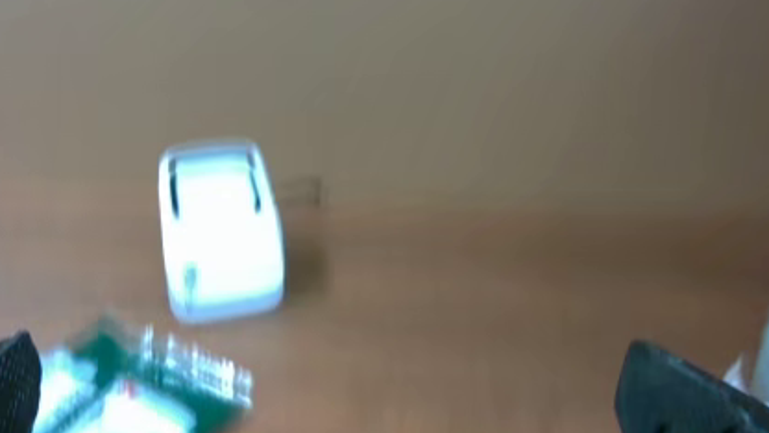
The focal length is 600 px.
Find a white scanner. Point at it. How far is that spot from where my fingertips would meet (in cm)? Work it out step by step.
Where the fingertips would meet: pixel (327, 369), depth ≈ 9.5 cm
White scanner: pixel (220, 222), depth ≈ 45.9 cm
Ahead = object depth − fingertip depth = 45.9 − 9.5 = 36.4 cm
Right of the fingertips ≈ -8.2 cm
Down from the fingertips ≈ 2.2 cm
Total distance = √(ahead² + right² + down²) = √(36.4² + (-8.2)² + 2.2²) = 37.4 cm
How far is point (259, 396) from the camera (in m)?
0.373
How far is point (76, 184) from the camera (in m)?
0.683
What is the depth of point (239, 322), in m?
0.442
